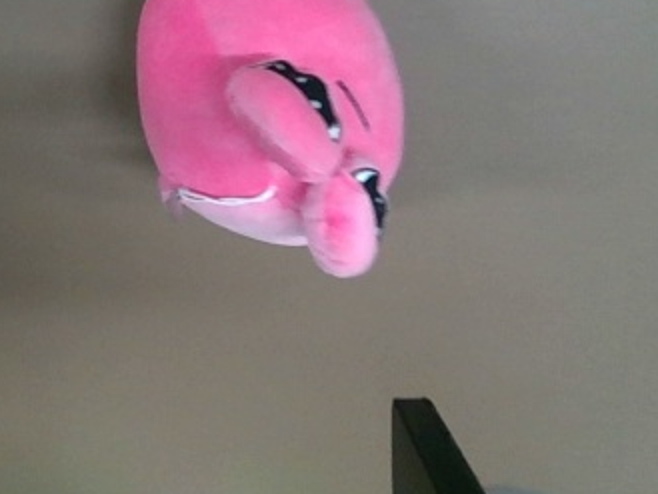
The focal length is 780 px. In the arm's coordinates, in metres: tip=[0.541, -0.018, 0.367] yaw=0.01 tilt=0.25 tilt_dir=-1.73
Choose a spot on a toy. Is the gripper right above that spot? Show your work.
Toy: pixel (261, 105)
Spot straight below the gripper: (210, 85)
Offset right in the picture: about 0.023 m
Offset up in the picture: about 0.007 m (measured parallel to the ground, though from here the point appears below the landing spot)
Picture right, in the arm's axes = (cos(yaw), sin(yaw)) = (cos(0.01), sin(0.01)) = (1.000, 0.010)
Picture up, in the arm's axes = (-sin(yaw), cos(yaw)) = (-0.010, 1.000)
Move = offset right * picture right + offset up * picture up = 0.023 * (1.000, 0.010) + 0.007 * (-0.010, 1.000) = (0.023, 0.007) m
Goal = tip + move = (0.541, -0.018) + (0.023, 0.007) = (0.564, -0.011) m
Distance to move = sqrt(0.023^2 + 0.007^2) = 0.024 m
Lined up (within 0.02 m)? 0.024 >= 0.02, so no
